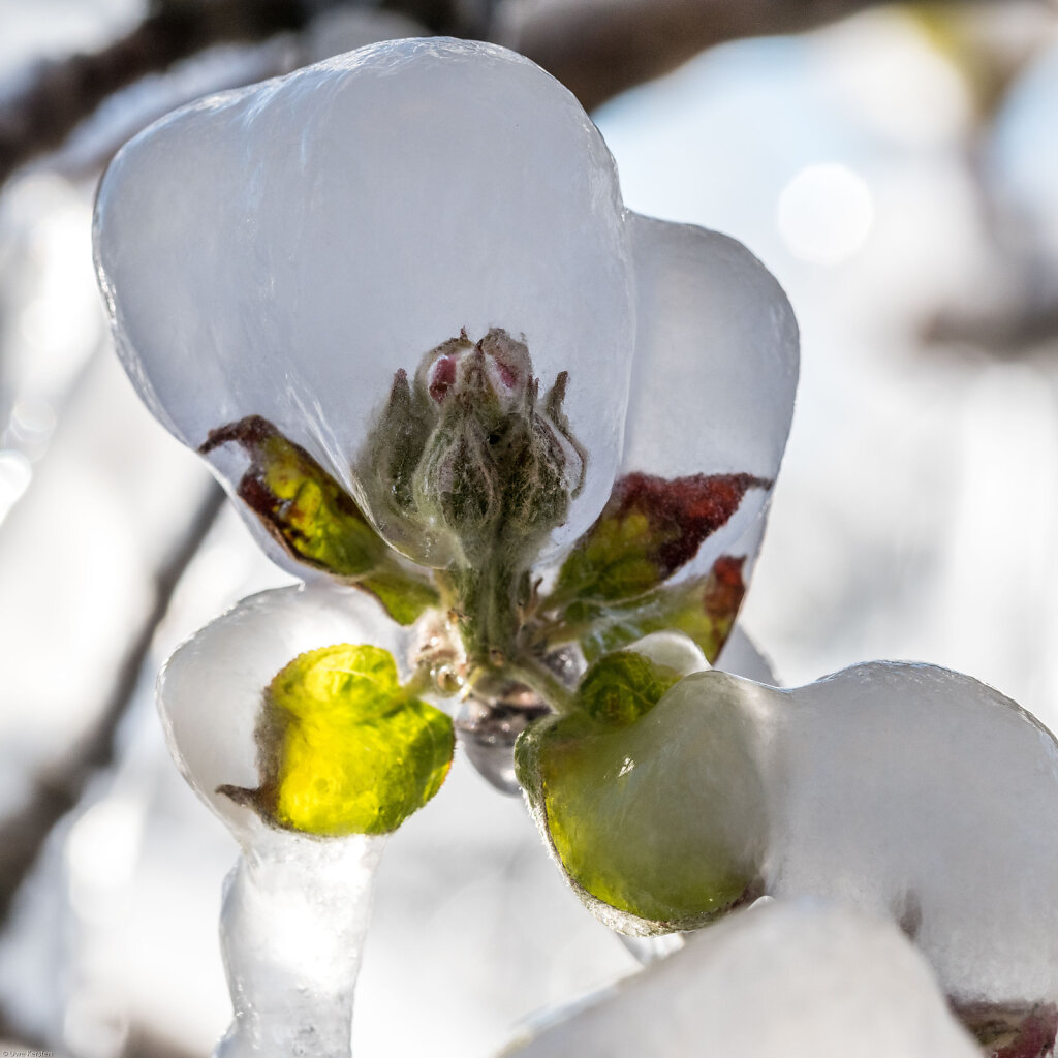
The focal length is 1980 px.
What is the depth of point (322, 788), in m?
0.140
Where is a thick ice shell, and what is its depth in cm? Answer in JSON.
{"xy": [370, 247], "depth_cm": 12.4}
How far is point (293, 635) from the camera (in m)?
0.146
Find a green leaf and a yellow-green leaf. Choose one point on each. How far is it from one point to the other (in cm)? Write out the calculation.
Green leaf: pixel (650, 797), depth ≈ 12.5 cm
Yellow-green leaf: pixel (317, 519), depth ≈ 14.5 cm
Gap across the image ≈ 2.9 cm
Depth gap = 14.5 - 12.5 = 2.0 cm
Distance = √(gap across the image² + depth gap²) = √(2.9² + 2.0²) = 3.5 cm
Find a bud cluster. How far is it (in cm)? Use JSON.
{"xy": [473, 457], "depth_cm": 12.7}
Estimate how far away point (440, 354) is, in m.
0.125
